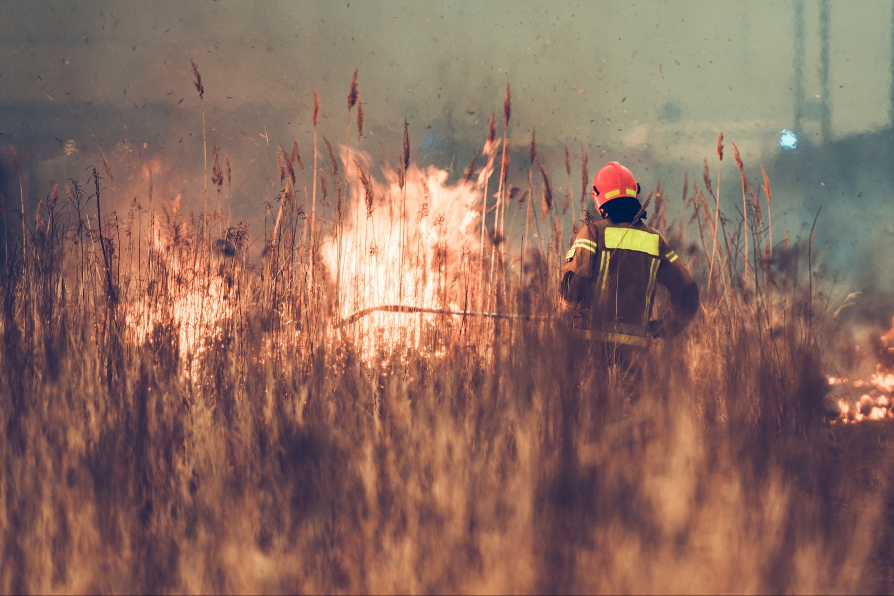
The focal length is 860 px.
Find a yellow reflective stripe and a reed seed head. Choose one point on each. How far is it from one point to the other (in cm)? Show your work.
Yellow reflective stripe: pixel (650, 290), depth: about 443.8 cm
Reed seed head: pixel (545, 187), depth: about 459.7 cm
Gap across the image: about 75.3 cm
Depth gap = 459.7 - 443.8 = 15.9 cm
Distance = sqrt(gap across the image^2 + depth gap^2) = sqrt(75.3^2 + 15.9^2) = 77.0 cm
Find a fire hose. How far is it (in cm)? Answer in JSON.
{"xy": [443, 311], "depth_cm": 428.7}
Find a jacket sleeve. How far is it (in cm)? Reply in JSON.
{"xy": [677, 293], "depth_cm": 447.7}
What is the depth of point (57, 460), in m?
3.135
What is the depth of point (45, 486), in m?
3.036
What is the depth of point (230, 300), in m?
4.308
